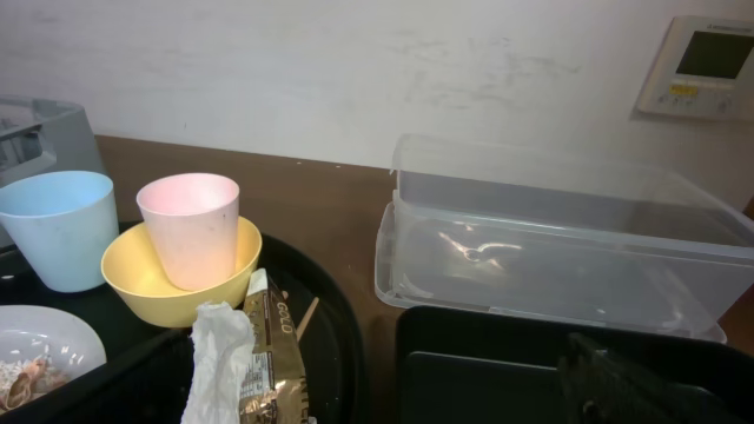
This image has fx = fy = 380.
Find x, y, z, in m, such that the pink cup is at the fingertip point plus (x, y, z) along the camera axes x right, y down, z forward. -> [-0.162, -0.042, 0.237]
